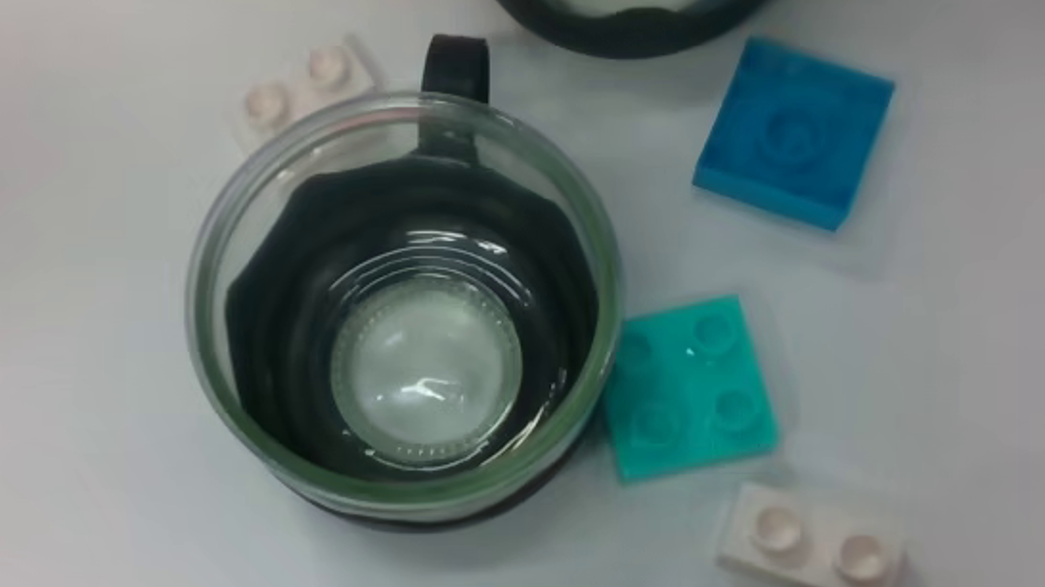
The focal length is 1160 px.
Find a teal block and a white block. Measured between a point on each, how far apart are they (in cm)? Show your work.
Teal block: at (691, 389), depth ~ 23.5 cm
White block: at (814, 540), depth ~ 22.5 cm
Offset in the image plane ~ 3.6 cm
Depth offset = 23.5 - 22.5 = 1.0 cm
Total distance = sqrt(offset in the image plane**2 + depth offset**2) = sqrt(3.6**2 + 1.0**2) = 3.7 cm
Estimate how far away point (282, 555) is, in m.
0.240
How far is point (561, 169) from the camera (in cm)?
21.7
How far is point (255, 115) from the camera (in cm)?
26.7
